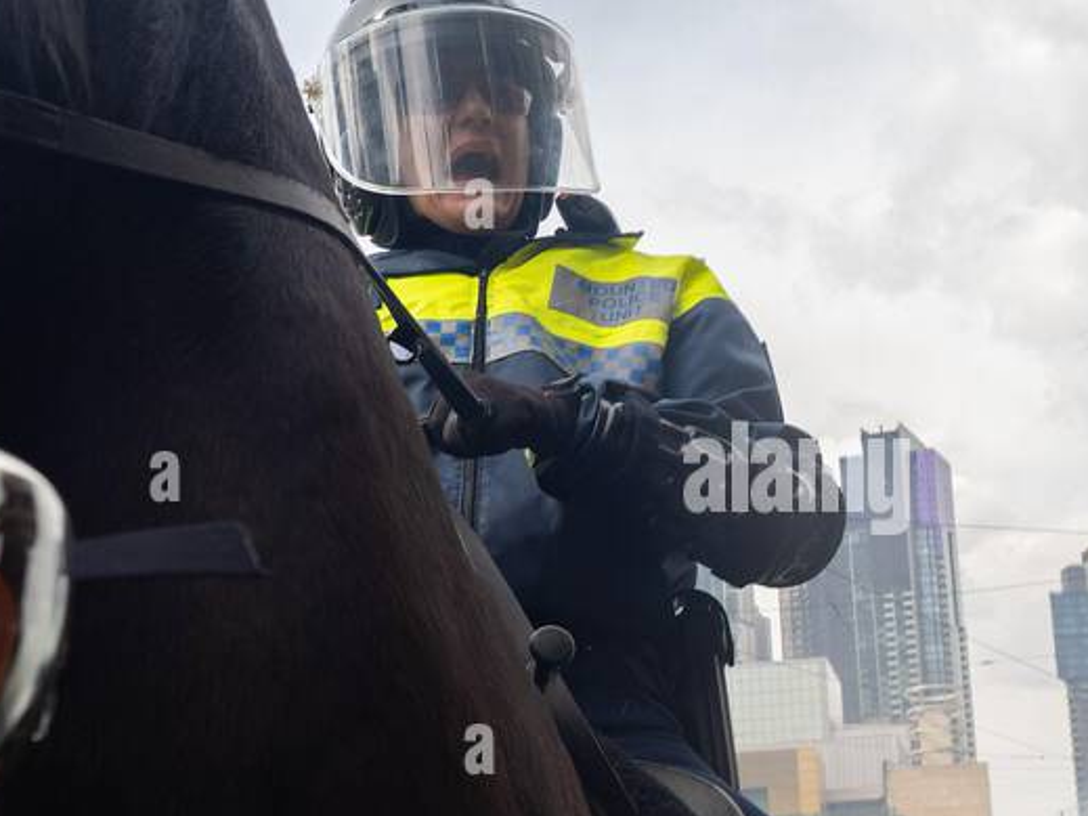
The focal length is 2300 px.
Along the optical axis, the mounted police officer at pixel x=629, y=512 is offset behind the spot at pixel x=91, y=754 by 0.59m.
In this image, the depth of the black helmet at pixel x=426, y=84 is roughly 2.17m.
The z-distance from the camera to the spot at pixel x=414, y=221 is 2.15m.
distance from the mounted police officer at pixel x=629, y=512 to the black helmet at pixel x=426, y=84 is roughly 0.54m
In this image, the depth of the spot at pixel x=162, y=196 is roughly 1.38m.
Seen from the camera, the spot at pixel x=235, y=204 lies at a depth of 1.41m.
